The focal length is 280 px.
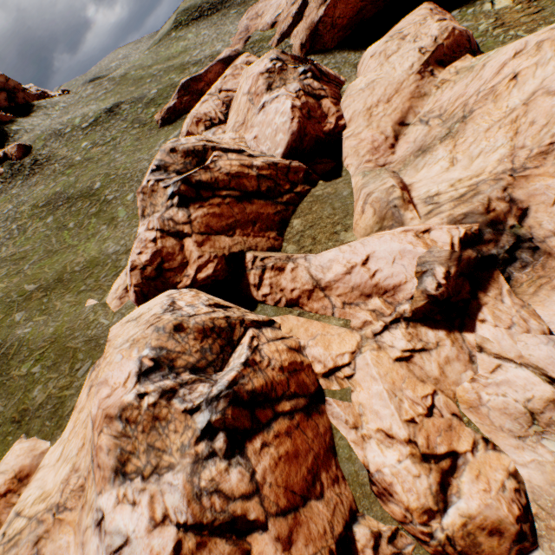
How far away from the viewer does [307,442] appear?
483 inches

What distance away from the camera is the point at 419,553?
10.6 metres

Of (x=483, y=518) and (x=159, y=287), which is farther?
(x=159, y=287)

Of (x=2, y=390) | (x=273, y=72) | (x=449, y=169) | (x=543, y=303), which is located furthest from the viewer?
(x=273, y=72)

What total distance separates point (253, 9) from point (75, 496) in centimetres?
7101

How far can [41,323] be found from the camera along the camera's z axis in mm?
23812

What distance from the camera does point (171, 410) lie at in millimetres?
10984

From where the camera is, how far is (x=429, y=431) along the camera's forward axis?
11641 millimetres

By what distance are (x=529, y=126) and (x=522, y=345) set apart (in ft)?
39.7

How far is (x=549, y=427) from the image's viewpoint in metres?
10.7

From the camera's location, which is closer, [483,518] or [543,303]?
[483,518]

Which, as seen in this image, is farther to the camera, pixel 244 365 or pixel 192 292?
pixel 192 292

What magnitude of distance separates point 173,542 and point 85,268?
25.2 metres

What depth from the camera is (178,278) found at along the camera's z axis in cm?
1928

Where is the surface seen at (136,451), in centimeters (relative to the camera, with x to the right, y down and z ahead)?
(-538, 664, 1059)

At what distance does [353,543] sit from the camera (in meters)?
10.8

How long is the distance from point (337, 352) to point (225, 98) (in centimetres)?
3515

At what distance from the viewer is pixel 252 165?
73.7 ft

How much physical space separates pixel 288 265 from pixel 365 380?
325 inches

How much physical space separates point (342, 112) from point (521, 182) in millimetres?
16355

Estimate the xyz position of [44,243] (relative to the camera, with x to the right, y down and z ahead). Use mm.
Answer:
(-26771, -3938, 31906)

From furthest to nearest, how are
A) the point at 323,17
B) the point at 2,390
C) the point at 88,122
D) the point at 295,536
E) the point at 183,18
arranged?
the point at 183,18
the point at 88,122
the point at 323,17
the point at 2,390
the point at 295,536

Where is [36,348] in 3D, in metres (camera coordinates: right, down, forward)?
(-19.23, 5.65, 22.17)
